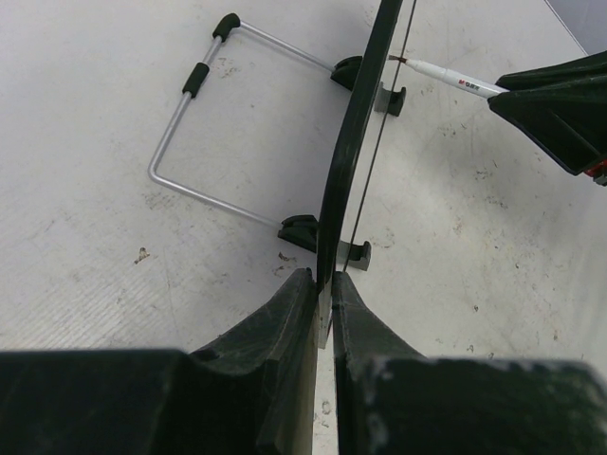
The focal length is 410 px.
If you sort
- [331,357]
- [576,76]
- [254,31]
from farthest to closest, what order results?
1. [254,31]
2. [576,76]
3. [331,357]

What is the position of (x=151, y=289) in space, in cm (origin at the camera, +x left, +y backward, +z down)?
(9.4, -26.3, 3.9)

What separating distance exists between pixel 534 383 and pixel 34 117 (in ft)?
1.01

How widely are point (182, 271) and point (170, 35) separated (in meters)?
0.18

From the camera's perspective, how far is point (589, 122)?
25.1 cm

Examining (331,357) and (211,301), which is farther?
(211,301)

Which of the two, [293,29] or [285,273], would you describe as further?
[293,29]

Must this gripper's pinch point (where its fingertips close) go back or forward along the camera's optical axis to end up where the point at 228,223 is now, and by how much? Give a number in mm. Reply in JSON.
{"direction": "forward", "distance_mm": 145}

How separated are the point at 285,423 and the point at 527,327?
1.287ft

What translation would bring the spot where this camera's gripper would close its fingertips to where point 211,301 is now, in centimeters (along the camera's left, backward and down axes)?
(6.8, -12.6, 3.0)

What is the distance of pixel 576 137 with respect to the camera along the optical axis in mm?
261

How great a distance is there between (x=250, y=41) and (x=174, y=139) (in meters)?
0.12

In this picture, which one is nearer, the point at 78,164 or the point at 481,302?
the point at 78,164

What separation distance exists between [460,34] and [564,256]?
0.930ft

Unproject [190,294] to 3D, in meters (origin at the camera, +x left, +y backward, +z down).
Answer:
(0.073, -0.271, 0.043)

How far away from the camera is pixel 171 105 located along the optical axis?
11.92 inches

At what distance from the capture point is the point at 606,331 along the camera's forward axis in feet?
1.41

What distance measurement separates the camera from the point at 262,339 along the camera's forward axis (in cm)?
8.4

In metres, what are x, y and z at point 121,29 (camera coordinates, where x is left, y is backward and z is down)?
(0.129, -0.305, -0.141)

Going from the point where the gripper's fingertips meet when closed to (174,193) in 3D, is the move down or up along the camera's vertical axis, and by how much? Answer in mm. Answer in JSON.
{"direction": "up", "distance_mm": 41}

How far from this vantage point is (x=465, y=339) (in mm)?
349

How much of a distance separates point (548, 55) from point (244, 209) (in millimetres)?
502

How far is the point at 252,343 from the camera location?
0.08 metres

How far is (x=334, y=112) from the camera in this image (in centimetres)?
36.0

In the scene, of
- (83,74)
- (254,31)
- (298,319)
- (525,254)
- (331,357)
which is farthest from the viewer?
(525,254)

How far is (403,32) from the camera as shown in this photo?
0.43 metres

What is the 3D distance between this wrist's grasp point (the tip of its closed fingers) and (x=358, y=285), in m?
0.18
